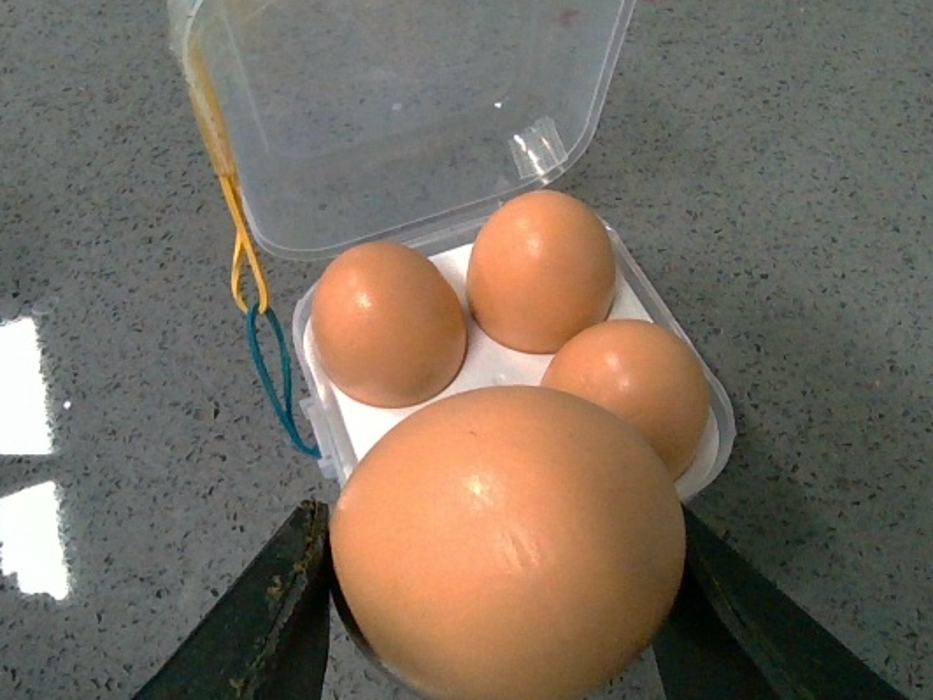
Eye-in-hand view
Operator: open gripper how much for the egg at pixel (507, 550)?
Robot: Somewhere near 0.041 meters.
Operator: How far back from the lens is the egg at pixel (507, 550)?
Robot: The egg at pixel (507, 550) sits about 0.073 meters away.
